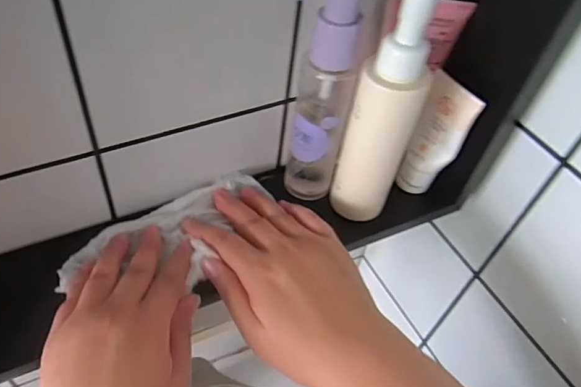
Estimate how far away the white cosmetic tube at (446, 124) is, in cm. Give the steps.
Opposite edges: (462, 86), (402, 190)
Real span ≈ 9.5 cm
Apparent span = √((462 − 402)² + (190 − 86)²) = 120 px
Focal length ≈ 490 px
Depth = focal length × real span / apparent span = 490 × 9.5 / 120 = 38.8 cm
